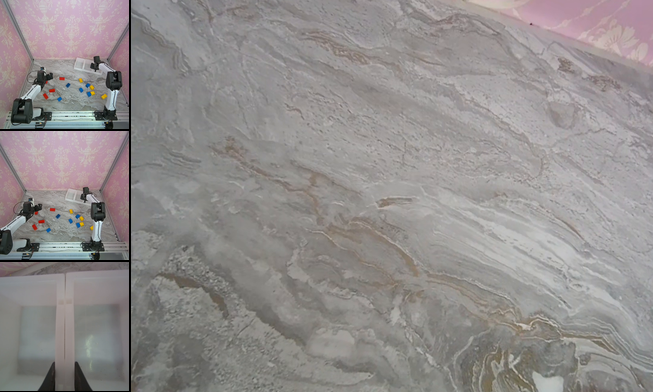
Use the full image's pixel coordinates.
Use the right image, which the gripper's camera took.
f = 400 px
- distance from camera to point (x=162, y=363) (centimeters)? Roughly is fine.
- 21 cm
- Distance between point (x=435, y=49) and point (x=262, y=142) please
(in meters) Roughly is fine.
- 0.16 m
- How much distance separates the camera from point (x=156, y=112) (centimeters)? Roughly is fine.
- 28 cm
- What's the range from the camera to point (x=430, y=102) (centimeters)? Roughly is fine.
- 32 cm
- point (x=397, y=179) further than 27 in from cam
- no
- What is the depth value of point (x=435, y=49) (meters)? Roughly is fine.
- 0.36 m
